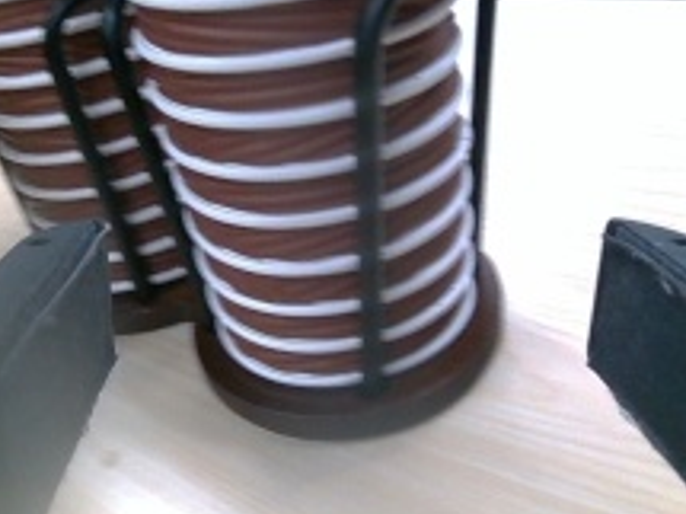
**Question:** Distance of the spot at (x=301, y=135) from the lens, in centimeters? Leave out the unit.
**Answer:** 16.3

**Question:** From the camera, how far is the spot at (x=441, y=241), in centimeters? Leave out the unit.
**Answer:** 19.9

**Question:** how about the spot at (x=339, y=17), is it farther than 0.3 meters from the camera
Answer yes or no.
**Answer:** no

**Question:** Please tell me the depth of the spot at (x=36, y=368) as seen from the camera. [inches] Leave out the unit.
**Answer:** 2.9

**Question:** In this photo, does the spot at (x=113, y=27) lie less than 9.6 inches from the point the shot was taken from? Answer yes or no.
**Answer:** yes

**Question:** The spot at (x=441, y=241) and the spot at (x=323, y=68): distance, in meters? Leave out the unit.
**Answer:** 0.066

